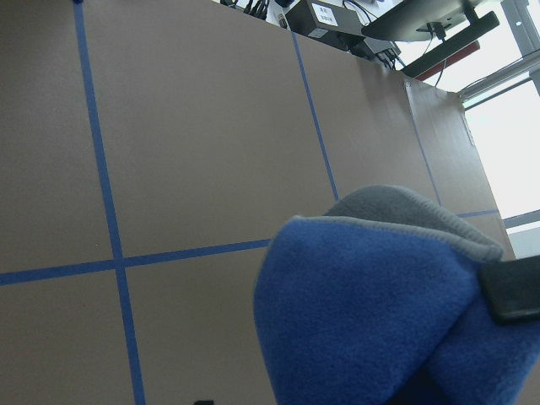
From the lens, the spot at <16, 64> is about 0.398 m away.
From the lens, the spot at <40, 201> is about 0.375 m away.
From the lens, the spot at <18, 46> is about 0.405 m away.
From the lens, the spot at <391, 217> is about 0.201 m away.
